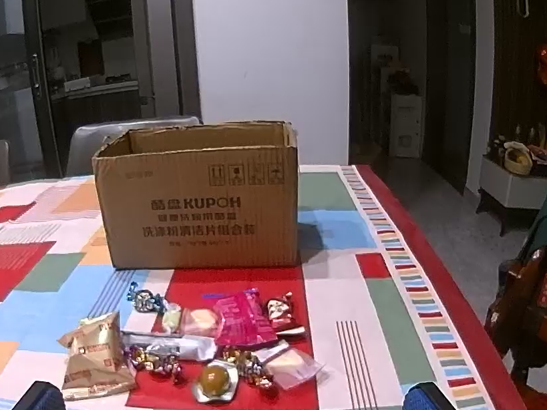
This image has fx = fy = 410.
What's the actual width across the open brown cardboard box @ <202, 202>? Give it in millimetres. 231 millimetres
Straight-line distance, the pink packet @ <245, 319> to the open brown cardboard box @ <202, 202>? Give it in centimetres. 15 centimetres
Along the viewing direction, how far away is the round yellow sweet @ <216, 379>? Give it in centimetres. 32 centimetres
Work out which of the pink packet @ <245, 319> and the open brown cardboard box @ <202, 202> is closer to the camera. the pink packet
